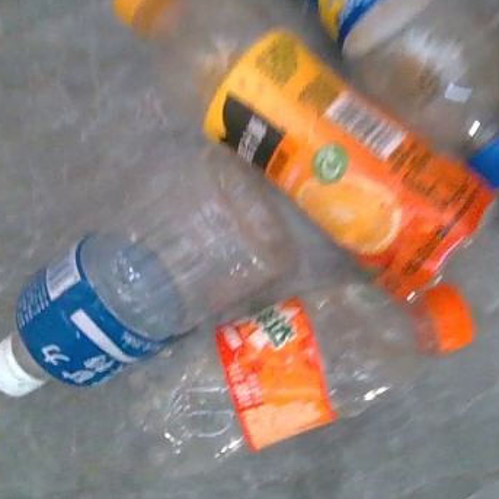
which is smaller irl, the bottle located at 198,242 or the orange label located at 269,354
the orange label
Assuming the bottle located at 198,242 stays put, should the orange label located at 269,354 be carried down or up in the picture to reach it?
up
